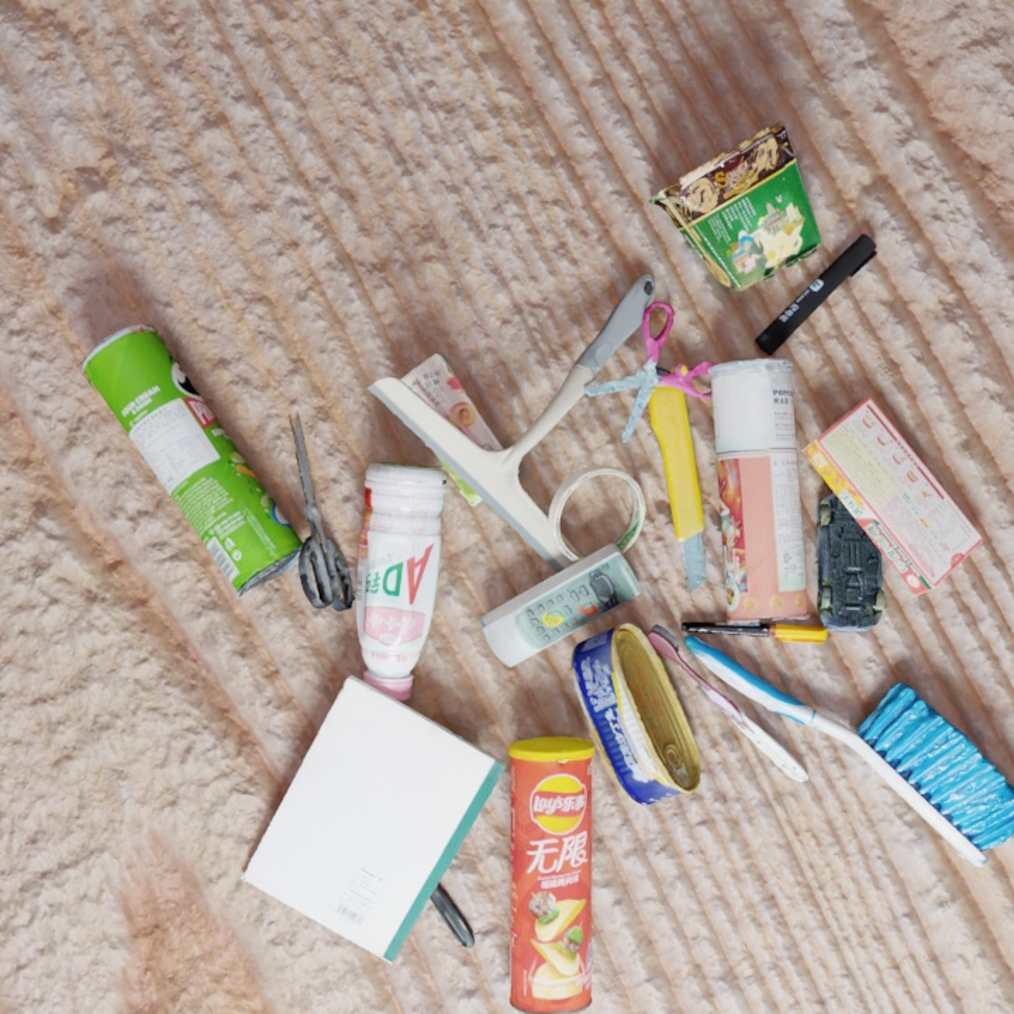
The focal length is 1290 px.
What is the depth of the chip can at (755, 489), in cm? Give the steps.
Edges: (748, 360), (769, 618)
Physical size across the view ≈ 21.5 cm
Size in the image = √((769 - 748)² + (618 - 360)²) = 259 px
Depth = focal length · physical size / size in the image = 1290 · 21.5 / 259 = 107.1 cm
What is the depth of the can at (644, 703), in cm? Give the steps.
Edges: (600, 633), (671, 797)
Physical size across the view ≈ 14.7 cm
Size in the image = √((671 - 600)² + (797 - 633)²) = 179 px
Depth = focal length · physical size / size in the image = 1290 · 14.7 / 179 = 105.9 cm
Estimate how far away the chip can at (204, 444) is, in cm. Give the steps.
Edges: (109, 336), (274, 576)
Physical size across the view ≈ 24.4 cm
Size in the image = √((274 - 109)² + (576 - 336)²) = 291 px
Depth = focal length · physical size / size in the image = 1290 · 24.4 / 291 = 108.2 cm
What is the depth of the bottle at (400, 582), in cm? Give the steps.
Edges: (407, 466), (386, 695)
Physical size across the view ≈ 19.2 cm
Size in the image = √((407 - 386)² + (695 - 466)²) = 230 px
Depth = focal length · physical size / size in the image = 1290 · 19.2 / 230 = 107.7 cm
